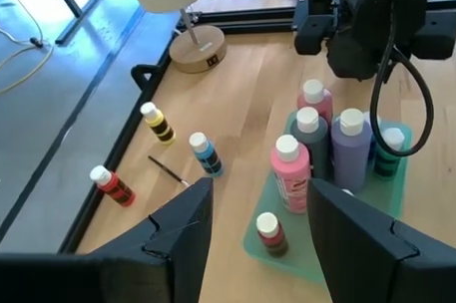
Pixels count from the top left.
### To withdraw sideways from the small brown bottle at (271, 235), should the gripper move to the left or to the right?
left

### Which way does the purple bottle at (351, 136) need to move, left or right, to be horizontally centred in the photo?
left

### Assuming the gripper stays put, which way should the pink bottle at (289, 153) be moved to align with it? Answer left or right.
left

